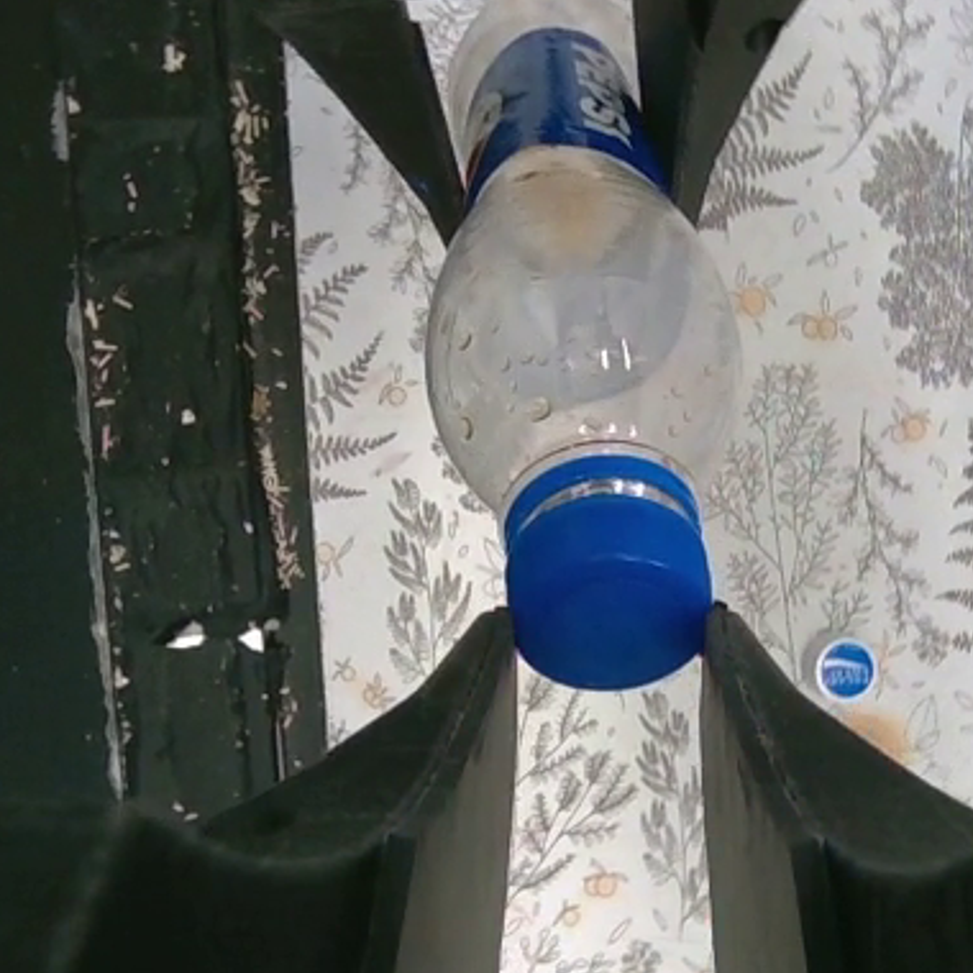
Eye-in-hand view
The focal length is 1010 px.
Query: Leaving out the nearer of the loose cap located at (846,672) and the Pepsi bottle located at (577,336) to the camera, is the Pepsi bottle located at (577,336) the one left?
Result: No
Query: With left and right reversed by mistake, which of the blue cap located at (610,595) or the loose cap located at (846,672) would be picked as 'the one on the right'?
Result: The blue cap
Query: If the loose cap located at (846,672) and the Pepsi bottle located at (577,336) were towed in a line straight toward the camera, would the loose cap located at (846,672) be in front?
Result: No
Query: Rotating the picture 90 degrees counterclockwise, which would sit farther right, the Pepsi bottle located at (577,336) or the blue cap located at (610,595)?
Result: The blue cap
Query: Suppose the loose cap located at (846,672) gets nudged to the left in the picture; would it end up more centred?
Result: Yes
Query: Cutting away the image from the bottom up, is the Pepsi bottle located at (577,336) gone before the blue cap located at (610,595)?
Result: No
